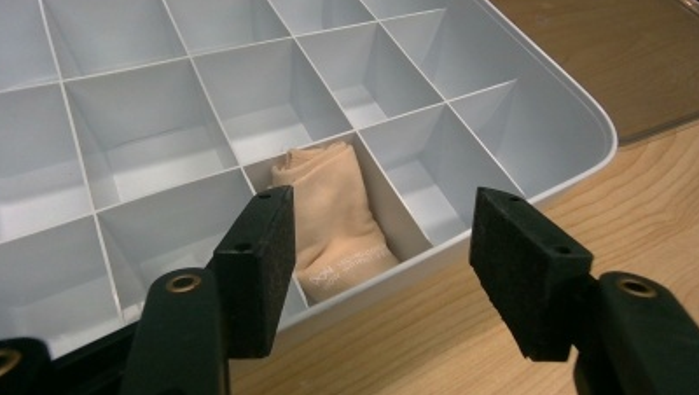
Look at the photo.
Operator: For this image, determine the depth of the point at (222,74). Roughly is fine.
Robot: 22 cm.
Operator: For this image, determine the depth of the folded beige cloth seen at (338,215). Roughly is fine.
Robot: 19 cm.
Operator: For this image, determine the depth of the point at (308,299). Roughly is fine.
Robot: 18 cm.
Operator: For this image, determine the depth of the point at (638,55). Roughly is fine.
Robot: 38 cm.
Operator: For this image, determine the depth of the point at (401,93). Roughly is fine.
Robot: 25 cm.
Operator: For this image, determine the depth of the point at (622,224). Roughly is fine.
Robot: 27 cm.
